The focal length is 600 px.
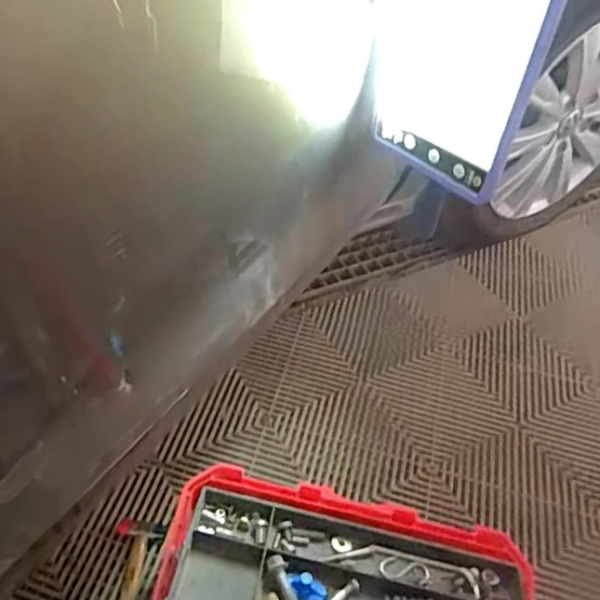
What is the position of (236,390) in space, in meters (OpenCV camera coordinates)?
(-0.114, 0.161, 1.038)

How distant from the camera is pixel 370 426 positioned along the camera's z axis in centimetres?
103.4

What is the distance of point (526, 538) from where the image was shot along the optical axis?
0.916m

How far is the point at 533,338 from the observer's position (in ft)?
4.122

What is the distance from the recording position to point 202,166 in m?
0.656

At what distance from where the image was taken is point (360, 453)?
0.995 metres

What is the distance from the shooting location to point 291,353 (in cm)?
112.9

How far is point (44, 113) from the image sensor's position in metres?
0.580

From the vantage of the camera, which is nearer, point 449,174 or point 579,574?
point 449,174

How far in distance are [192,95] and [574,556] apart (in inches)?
32.77

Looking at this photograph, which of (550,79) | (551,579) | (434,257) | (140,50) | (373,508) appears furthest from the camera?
(434,257)

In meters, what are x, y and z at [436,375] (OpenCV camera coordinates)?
(0.248, 0.143, 1.131)

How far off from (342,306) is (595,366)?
1.625 ft

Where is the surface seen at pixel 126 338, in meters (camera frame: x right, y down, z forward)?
(-0.153, 0.034, 0.513)

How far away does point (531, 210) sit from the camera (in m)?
1.470

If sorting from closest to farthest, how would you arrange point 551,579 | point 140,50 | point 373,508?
point 140,50 < point 373,508 < point 551,579

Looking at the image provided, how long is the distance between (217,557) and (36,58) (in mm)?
542

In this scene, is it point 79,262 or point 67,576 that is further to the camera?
point 67,576

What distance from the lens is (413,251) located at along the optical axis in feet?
4.793

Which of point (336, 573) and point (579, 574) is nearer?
point (336, 573)

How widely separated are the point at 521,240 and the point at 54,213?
3.722 ft

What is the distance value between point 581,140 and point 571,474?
2.596ft

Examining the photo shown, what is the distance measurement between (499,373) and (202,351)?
28.82 inches
